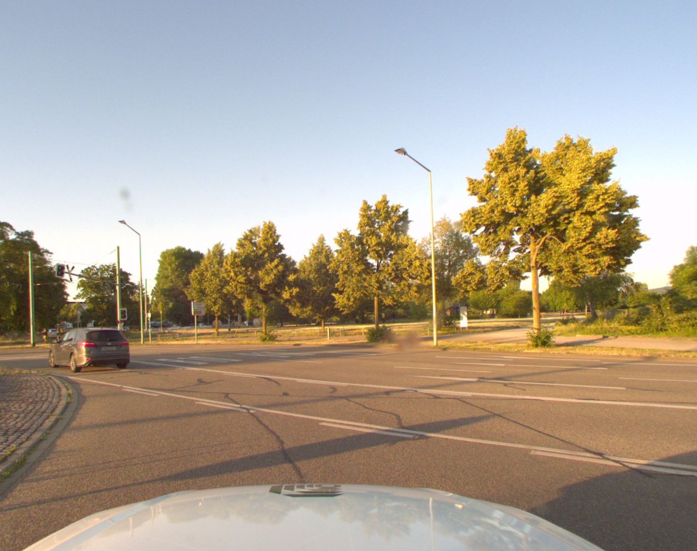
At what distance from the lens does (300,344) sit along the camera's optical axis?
96.3 feet

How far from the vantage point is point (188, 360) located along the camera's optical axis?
17493 millimetres

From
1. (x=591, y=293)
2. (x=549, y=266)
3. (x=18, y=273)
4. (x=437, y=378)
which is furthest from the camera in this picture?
(x=18, y=273)

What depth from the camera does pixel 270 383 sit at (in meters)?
10.4

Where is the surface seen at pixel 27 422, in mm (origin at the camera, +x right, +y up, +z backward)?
(-4802, -2151, -5881)

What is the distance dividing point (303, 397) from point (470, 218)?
16.5 m

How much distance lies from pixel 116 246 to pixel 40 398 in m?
32.7

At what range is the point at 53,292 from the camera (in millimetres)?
56379

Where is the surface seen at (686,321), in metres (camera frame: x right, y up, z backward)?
(19.21, -2.77, -27.49)

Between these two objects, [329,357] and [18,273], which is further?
[18,273]

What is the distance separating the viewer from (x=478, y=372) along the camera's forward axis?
12.7 meters

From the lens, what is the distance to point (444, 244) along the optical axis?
34.3 metres

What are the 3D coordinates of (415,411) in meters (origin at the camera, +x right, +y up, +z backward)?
(1.04, -2.17, -7.01)

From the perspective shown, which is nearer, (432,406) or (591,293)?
(432,406)

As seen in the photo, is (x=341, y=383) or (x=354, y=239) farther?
(x=354, y=239)

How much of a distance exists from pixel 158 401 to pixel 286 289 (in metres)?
25.2

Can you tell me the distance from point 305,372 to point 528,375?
6.06m

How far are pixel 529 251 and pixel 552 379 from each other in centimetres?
1435

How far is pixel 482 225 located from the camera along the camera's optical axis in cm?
2359

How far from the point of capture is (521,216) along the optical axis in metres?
20.8

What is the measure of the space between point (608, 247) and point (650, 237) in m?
1.68

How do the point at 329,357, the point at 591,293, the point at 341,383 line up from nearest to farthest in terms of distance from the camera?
the point at 341,383, the point at 329,357, the point at 591,293

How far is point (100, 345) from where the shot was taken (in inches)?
518
